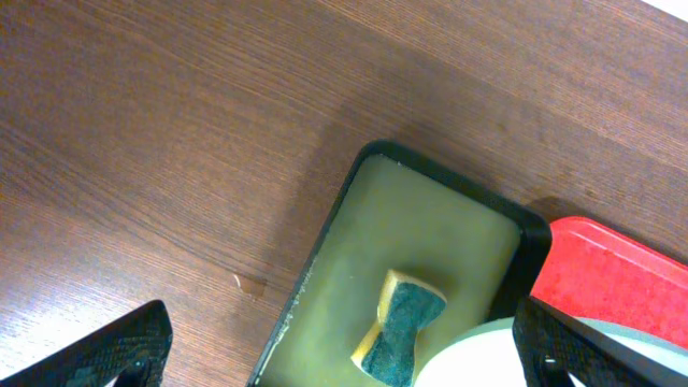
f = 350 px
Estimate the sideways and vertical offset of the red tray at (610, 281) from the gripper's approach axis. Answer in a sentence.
You'd move 264 mm to the right and 157 mm down.

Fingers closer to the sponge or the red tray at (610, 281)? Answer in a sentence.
The sponge is the nearer one.

